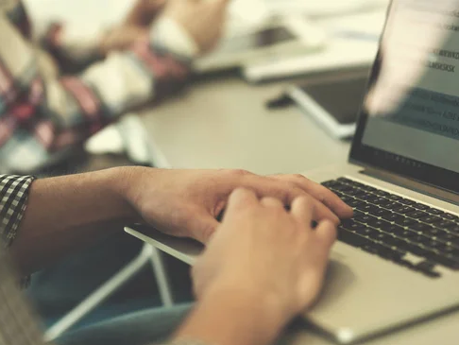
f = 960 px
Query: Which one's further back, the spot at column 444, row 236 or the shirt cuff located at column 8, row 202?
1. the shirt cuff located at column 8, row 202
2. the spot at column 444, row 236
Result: 1
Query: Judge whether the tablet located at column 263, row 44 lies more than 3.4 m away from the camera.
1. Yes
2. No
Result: 2
